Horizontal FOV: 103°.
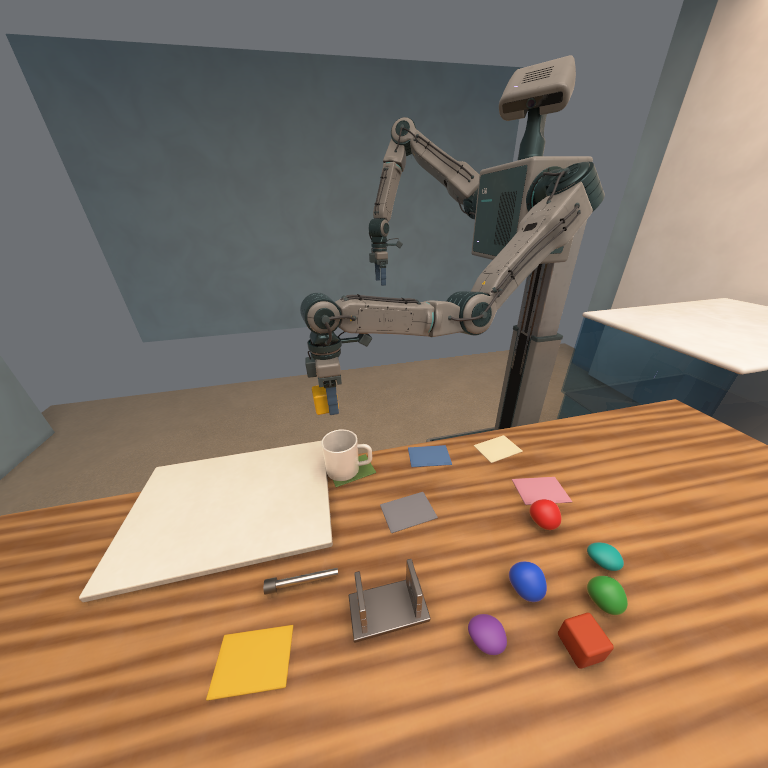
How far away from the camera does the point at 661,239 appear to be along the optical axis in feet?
6.680

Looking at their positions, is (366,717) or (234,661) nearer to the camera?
(366,717)

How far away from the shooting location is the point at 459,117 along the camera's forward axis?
3.422 metres

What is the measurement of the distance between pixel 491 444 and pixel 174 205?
4.054 metres

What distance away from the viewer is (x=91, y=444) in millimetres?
2100

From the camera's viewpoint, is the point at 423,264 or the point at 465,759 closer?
the point at 465,759

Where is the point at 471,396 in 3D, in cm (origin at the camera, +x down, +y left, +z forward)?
(10.4, -72.8, 251.9)

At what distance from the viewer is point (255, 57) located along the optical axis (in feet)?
9.359

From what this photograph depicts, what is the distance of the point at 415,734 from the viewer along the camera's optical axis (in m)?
0.399

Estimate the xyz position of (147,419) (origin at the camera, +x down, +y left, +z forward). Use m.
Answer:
(0.275, 1.832, 2.345)

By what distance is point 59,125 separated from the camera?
9.138 ft

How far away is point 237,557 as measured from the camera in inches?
23.40

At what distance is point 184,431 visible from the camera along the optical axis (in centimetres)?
220.2

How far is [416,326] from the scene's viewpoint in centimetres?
66.6

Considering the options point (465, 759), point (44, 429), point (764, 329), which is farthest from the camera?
point (44, 429)

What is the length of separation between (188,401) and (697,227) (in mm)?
3793

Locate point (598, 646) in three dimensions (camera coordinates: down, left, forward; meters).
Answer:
(0.379, -0.309, 0.437)

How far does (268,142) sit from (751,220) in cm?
389.2

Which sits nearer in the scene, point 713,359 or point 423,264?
point 713,359

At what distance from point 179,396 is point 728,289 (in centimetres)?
391.8

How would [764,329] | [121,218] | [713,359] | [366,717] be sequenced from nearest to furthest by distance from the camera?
1. [366,717]
2. [713,359]
3. [764,329]
4. [121,218]

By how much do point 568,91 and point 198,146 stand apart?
12.071ft

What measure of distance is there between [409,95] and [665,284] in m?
3.141
